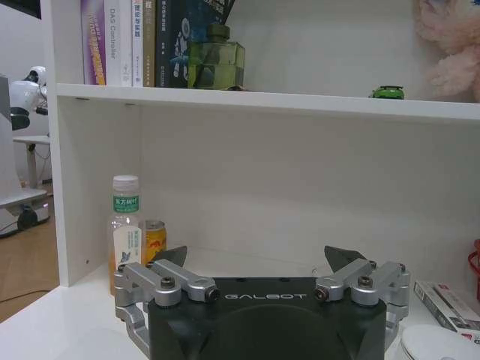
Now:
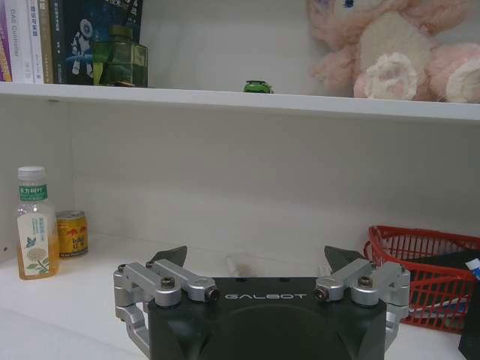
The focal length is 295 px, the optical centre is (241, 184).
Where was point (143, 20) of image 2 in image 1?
[229, 19]
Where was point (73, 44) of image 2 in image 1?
[175, 45]
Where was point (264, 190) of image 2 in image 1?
[353, 199]
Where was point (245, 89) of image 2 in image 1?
[375, 94]
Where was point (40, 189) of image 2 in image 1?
[135, 200]
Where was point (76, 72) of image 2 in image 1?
[176, 74]
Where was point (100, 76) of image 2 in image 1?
[194, 78]
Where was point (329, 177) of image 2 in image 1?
[427, 187]
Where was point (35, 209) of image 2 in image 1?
[128, 221]
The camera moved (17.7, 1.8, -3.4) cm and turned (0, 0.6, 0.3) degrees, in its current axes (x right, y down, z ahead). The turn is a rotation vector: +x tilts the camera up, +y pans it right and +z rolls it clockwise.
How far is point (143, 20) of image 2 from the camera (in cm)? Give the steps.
In image 1: (229, 19)
Lens distortion: small
Corrected for the turn = (229, 19) rotated by (0, -0.6, -0.3) degrees = (225, 19)
Parallax in x = 225 - 143 = 82 px
Pixels from centre = 225 - 241 = -16 px
Depth = (focal length × move right - pixels from centre × move ahead) / parallax = (295 × 17.7 - (-16) × (-3.4)) / 82 = (5221.5 - 54.4) / 82 = 5167.1 / 82 = 63.0 cm
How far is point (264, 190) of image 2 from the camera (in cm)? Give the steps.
In image 1: (353, 199)
Lens distortion: small
Corrected for the turn = (353, 199) rotated by (0, -0.6, -0.3) degrees = (350, 198)
Parallax in x = 350 - 264 = 86 px
Pixels from centre = 350 - 241 = 109 px
Depth = (focal length × move right - pixels from centre × move ahead) / parallax = (295 × 17.7 - 109 × (-3.4)) / 86 = (5221.5 - (-370.6)) / 86 = 5592.1 / 86 = 65.0 cm
